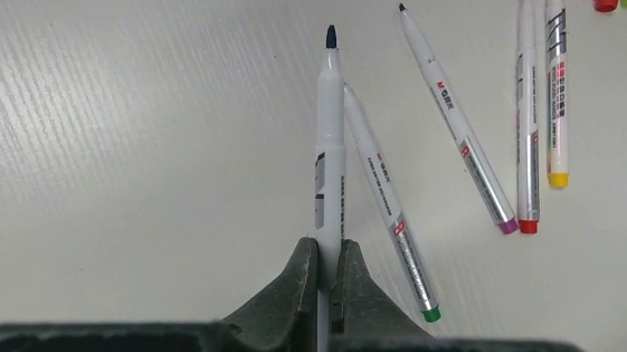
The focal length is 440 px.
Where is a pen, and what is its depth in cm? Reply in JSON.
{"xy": [468, 144], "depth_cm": 22.9}
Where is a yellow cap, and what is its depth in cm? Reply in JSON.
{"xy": [558, 180], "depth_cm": 24.1}
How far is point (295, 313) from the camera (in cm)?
8.6
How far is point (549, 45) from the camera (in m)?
0.239
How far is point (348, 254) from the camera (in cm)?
12.9
